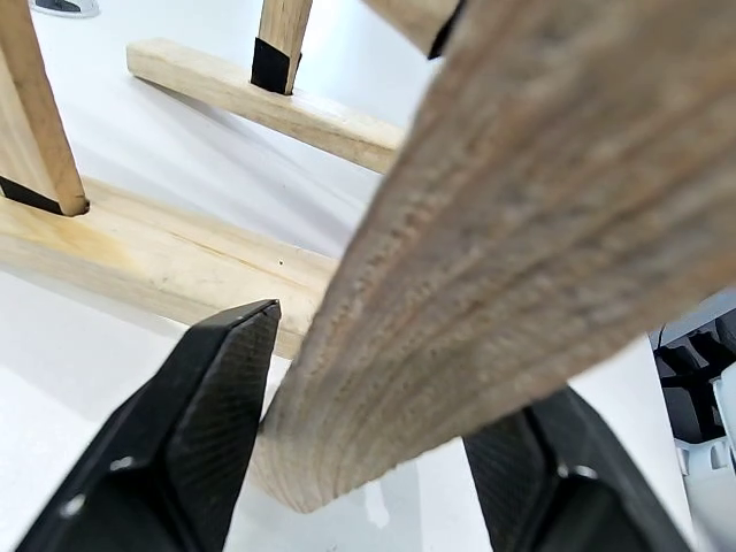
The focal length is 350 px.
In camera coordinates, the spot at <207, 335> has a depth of 7.2 centimeters.
